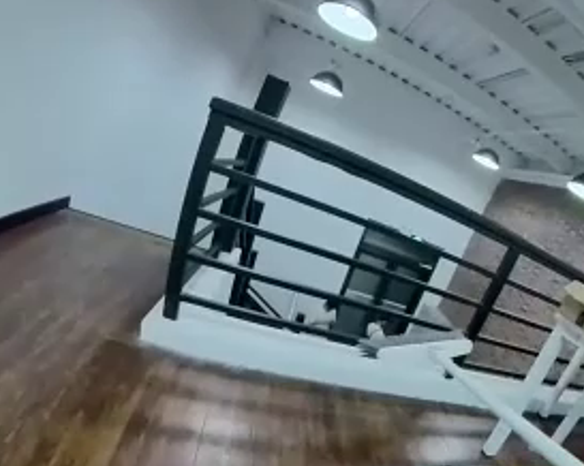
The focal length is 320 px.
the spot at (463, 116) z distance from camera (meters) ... 5.93
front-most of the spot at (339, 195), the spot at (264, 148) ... spot at (264, 148)
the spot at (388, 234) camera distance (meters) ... 1.37
